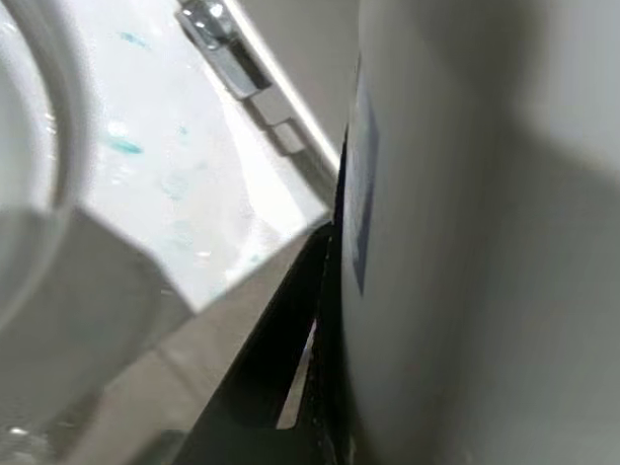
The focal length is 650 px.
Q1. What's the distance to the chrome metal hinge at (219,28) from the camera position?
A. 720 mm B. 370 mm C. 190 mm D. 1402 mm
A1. B

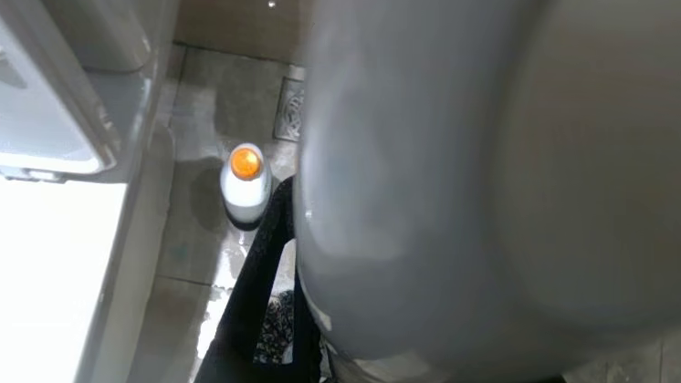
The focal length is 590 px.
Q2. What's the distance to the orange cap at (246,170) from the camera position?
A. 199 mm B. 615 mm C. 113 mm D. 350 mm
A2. B

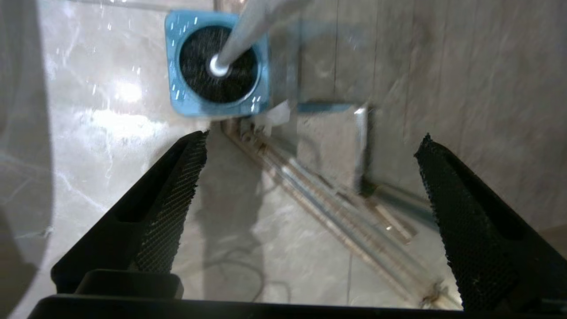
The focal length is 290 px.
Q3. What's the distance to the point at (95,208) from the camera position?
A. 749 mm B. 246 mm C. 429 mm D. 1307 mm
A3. C

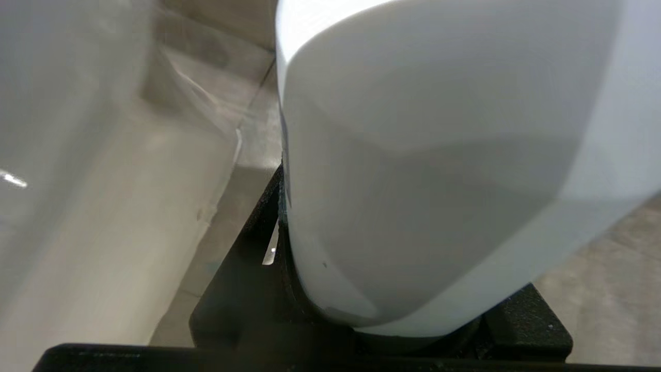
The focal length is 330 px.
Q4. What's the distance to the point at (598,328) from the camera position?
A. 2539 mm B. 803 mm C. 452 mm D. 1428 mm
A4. C

